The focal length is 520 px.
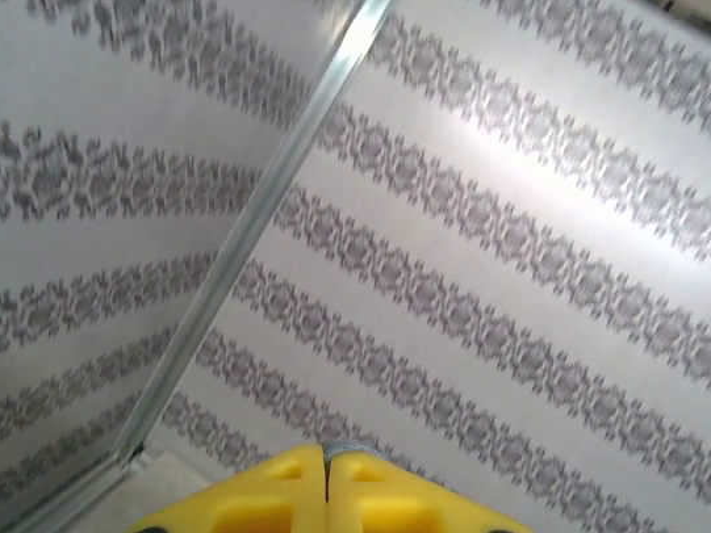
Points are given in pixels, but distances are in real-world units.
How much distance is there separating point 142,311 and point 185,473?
35.3cm

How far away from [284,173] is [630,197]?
0.47 m

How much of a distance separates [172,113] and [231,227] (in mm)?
312

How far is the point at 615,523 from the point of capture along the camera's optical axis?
29.79 inches

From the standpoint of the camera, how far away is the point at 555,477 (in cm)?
76.4

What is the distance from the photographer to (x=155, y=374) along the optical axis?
0.81m

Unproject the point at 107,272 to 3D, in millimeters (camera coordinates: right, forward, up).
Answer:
(-248, 501, -6)

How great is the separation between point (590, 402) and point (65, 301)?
2.248ft

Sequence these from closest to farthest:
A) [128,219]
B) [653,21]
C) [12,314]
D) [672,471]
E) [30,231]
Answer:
[30,231] < [12,314] < [128,219] < [653,21] < [672,471]

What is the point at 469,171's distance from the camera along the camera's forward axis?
2.405ft

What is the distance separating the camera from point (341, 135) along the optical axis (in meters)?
0.75

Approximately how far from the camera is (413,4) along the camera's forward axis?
716 mm

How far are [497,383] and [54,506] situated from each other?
0.65m

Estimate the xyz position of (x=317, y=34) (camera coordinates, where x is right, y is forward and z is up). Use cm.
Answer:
(-4.6, 62.8, 27.8)

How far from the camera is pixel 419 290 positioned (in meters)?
0.76

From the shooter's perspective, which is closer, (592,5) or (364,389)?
(592,5)

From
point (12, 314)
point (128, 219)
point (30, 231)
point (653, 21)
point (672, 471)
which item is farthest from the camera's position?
point (672, 471)

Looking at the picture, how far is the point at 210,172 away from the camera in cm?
58.7

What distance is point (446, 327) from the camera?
76.5cm

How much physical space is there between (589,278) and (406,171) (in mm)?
291

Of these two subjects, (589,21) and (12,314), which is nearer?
(12,314)

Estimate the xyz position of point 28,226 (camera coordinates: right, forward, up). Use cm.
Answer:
(-23.9, 36.2, 2.9)

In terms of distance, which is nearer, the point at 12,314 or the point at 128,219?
the point at 12,314
